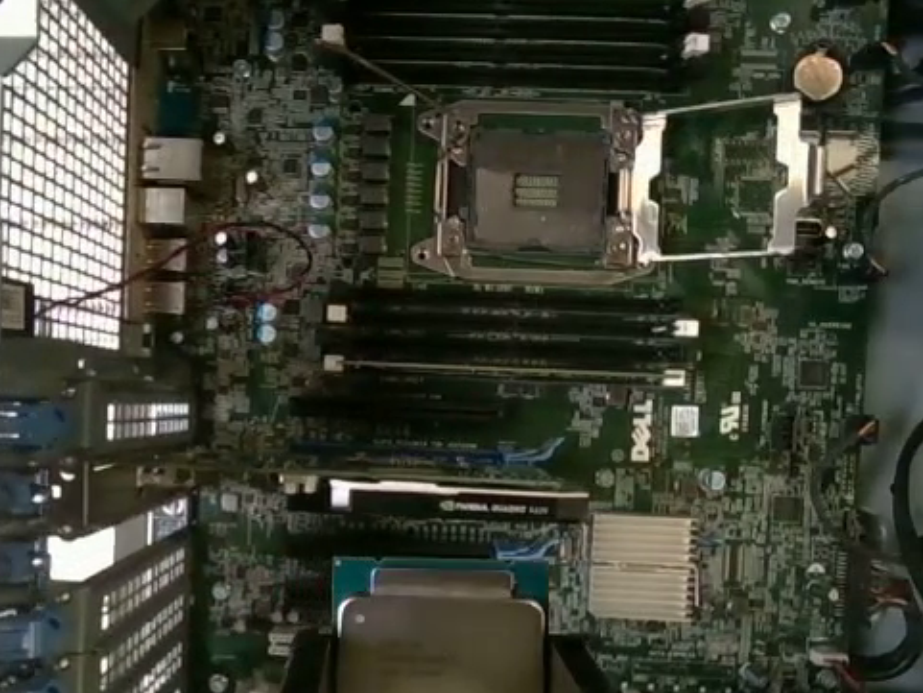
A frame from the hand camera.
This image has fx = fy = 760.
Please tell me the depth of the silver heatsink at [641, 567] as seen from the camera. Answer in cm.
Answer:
32.2 cm
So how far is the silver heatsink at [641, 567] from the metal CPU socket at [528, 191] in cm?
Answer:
16.7 cm
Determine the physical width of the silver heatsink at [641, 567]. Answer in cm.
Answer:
4.6 cm
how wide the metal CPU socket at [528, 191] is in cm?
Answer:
5.7 cm
